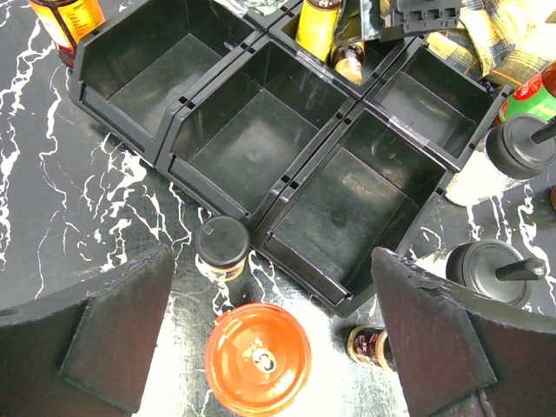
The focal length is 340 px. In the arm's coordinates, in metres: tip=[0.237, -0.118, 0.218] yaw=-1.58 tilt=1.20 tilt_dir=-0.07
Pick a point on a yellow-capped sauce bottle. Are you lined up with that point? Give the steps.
Yellow-capped sauce bottle: at (68, 19)
Going straight down, the gripper lands at: (247, 295)
Offset right in the picture ~ -0.185 m
Offset up in the picture ~ 0.246 m
Picture right, in the arm's axes = (cos(yaw), sin(yaw)) = (cos(-1.58), sin(-1.58)) = (-0.009, -1.000)
Picture up, in the arm's axes = (-sin(yaw), cos(yaw)) = (1.000, -0.009)
Move = offset right * picture right + offset up * picture up = -0.185 * (-0.009, -1.000) + 0.246 * (1.000, -0.009) = (0.248, 0.183) m
New position = tip + move = (0.237, -0.118) + (0.248, 0.183) = (0.485, 0.065) m
Distance to move = sqrt(0.248**2 + 0.183**2) = 0.308 m
Lined up (within 0.02 m)? 0.308 >= 0.02, so no
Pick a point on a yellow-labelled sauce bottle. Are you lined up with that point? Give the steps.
Yellow-labelled sauce bottle: at (319, 13)
Going straight down, the gripper lands at: (247, 295)
Offset right in the picture ~ 0.055 m
Offset up in the picture ~ 0.262 m
Picture right, in the arm's axes = (cos(yaw), sin(yaw)) = (cos(-1.58), sin(-1.58)) = (-0.009, -1.000)
Picture up, in the arm's axes = (-sin(yaw), cos(yaw)) = (1.000, -0.009)
Move = offset right * picture right + offset up * picture up = 0.055 * (-0.009, -1.000) + 0.262 * (1.000, -0.009) = (0.262, -0.057) m
New position = tip + move = (0.237, -0.118) + (0.262, -0.057) = (0.499, -0.175) m
Distance to move = sqrt(0.262**2 + (-0.057)**2) = 0.268 m
Lined up (within 0.02 m)? 0.268 >= 0.02, so no
